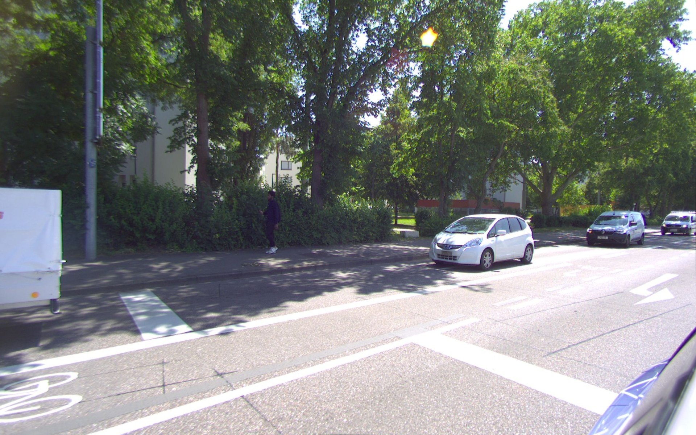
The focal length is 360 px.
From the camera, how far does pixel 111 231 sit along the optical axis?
31.9 ft

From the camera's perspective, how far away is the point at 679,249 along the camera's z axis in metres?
15.6

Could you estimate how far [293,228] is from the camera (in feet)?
42.1

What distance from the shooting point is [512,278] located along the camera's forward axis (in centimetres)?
834

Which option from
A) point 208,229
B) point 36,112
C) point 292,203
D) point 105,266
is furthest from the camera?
point 292,203

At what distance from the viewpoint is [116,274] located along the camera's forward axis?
7.31m

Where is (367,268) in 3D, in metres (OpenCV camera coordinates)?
(0.64, 1.41, 9.67)

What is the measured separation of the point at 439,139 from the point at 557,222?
1863 centimetres

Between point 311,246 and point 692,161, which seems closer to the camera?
point 311,246

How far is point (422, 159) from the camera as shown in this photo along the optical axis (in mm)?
21616

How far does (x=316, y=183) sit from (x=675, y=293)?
1149 centimetres

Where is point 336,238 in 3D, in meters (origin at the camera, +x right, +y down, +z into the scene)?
(-0.25, 0.94, 13.79)

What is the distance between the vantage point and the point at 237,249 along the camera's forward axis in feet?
37.4

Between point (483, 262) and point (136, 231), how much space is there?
944 cm

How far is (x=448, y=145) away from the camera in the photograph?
2006cm

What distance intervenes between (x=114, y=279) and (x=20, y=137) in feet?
15.1

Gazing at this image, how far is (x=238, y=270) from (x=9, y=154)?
635cm

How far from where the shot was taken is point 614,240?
17.7m

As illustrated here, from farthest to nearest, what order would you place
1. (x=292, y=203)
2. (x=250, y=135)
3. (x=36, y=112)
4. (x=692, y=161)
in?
1. (x=692, y=161)
2. (x=250, y=135)
3. (x=292, y=203)
4. (x=36, y=112)

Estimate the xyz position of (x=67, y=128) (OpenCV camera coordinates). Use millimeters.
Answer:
(-8479, -2514, 11061)

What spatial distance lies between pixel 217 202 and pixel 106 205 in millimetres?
4595

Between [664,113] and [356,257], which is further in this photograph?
[664,113]
